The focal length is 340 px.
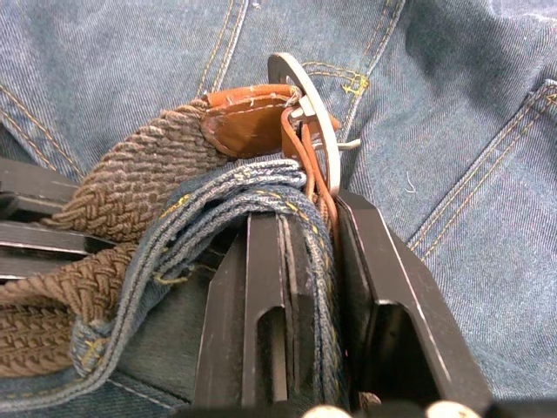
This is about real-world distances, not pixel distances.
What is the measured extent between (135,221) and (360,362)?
69 millimetres

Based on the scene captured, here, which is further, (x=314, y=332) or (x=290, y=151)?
(x=290, y=151)

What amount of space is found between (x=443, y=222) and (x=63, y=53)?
189 mm

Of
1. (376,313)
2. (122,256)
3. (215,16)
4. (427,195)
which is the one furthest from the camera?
(215,16)

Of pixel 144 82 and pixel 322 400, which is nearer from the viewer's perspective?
pixel 322 400

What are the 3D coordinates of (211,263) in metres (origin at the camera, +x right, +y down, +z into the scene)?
(-0.017, 0.015, 0.088)

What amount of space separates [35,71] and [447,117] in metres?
0.191

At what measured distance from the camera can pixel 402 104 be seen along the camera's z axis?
0.170 m

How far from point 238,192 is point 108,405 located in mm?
67

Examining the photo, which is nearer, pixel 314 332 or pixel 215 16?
pixel 314 332

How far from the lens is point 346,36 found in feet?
0.622

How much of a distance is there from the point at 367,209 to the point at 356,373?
0.032 m

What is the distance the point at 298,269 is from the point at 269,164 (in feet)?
0.083

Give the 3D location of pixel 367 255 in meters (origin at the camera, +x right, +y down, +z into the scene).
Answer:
(0.017, 0.009, 0.063)

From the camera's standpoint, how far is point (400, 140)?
15.9 cm

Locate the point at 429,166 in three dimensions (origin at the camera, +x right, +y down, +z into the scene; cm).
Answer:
(6.8, -1.7, 15.3)

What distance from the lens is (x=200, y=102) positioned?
9.7 centimetres

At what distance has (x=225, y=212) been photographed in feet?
0.247

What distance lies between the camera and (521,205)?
0.151 meters

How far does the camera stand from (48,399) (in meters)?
0.083

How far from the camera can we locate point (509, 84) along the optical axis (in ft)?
0.521

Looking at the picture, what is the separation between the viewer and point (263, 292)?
0.059 metres

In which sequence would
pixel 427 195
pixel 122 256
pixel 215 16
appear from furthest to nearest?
pixel 215 16, pixel 427 195, pixel 122 256
